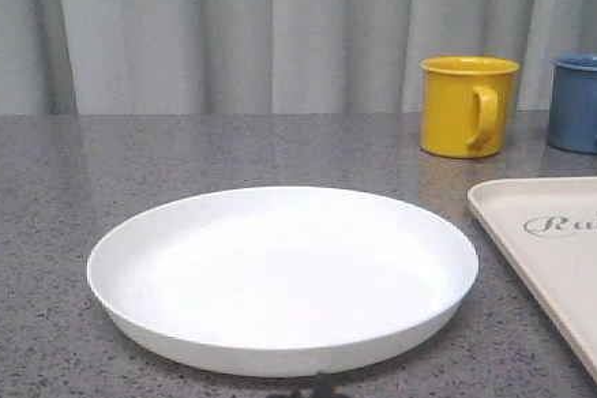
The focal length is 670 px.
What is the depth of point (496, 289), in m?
0.339
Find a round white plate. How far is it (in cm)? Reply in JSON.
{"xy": [282, 271], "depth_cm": 35.5}
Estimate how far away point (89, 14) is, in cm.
65.6
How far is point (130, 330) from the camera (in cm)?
27.9
